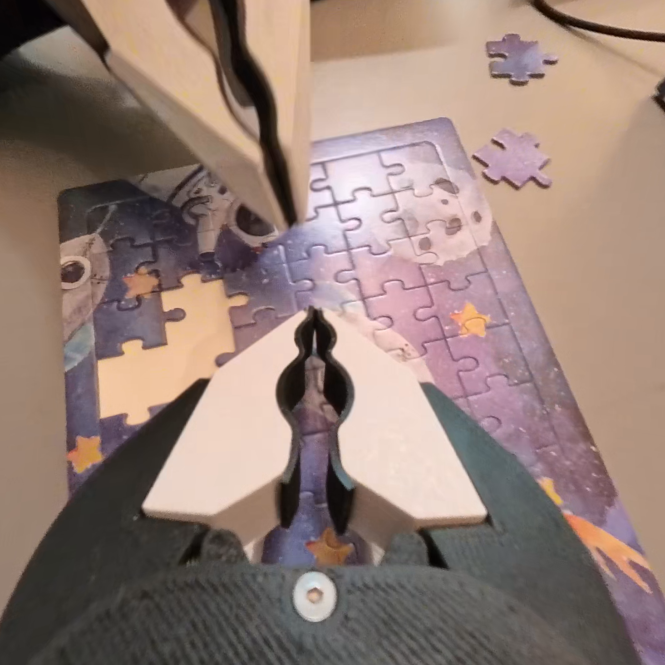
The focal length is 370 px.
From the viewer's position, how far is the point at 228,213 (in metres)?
0.19

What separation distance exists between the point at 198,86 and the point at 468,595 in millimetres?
126

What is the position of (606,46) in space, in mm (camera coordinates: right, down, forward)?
(162, -170, 232)

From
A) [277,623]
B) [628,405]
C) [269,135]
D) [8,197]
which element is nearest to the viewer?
[277,623]

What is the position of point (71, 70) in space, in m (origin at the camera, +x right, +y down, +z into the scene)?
(-0.156, -0.155, 0.214)

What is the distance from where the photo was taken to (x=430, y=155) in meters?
0.20

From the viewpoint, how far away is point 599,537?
144 mm

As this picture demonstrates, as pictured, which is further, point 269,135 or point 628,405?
point 628,405

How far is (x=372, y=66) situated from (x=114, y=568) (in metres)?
0.26

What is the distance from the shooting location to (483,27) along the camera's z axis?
23.5 cm

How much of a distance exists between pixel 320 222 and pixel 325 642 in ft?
0.56

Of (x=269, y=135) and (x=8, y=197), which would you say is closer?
(x=269, y=135)

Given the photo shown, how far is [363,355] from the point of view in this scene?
105mm

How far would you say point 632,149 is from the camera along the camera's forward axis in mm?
207

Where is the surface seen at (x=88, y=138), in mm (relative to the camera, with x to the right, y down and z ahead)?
(-135, -106, 198)

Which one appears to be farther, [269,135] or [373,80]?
[373,80]

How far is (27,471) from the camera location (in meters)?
0.14

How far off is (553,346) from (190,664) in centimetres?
17.5

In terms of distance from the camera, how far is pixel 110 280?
171 millimetres

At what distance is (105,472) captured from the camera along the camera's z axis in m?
0.07

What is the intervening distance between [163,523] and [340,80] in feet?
0.79

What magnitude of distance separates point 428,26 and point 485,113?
0.07 metres

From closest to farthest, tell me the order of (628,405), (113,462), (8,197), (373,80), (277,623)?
(277,623) → (113,462) → (628,405) → (8,197) → (373,80)
